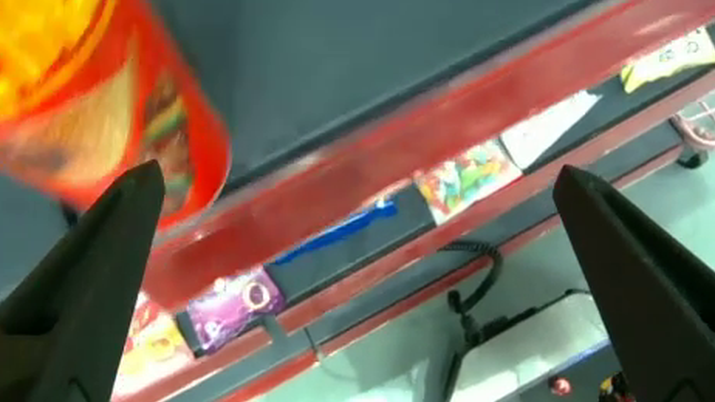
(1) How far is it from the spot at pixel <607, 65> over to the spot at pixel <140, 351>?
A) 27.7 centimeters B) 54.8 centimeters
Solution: B) 54.8 centimeters
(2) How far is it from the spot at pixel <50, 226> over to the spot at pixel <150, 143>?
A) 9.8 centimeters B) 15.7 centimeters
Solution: A) 9.8 centimeters
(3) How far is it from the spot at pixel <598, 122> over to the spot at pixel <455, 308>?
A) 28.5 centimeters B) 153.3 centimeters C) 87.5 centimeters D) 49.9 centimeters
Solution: D) 49.9 centimeters
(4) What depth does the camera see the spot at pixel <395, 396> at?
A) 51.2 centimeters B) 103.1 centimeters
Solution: B) 103.1 centimeters
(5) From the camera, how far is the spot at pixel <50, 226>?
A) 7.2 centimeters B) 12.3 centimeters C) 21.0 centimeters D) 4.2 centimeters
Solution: C) 21.0 centimeters
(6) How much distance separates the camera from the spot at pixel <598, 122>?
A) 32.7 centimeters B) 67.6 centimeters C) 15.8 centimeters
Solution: B) 67.6 centimeters
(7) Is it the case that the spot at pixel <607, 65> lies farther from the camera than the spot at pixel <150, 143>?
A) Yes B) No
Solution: A) Yes
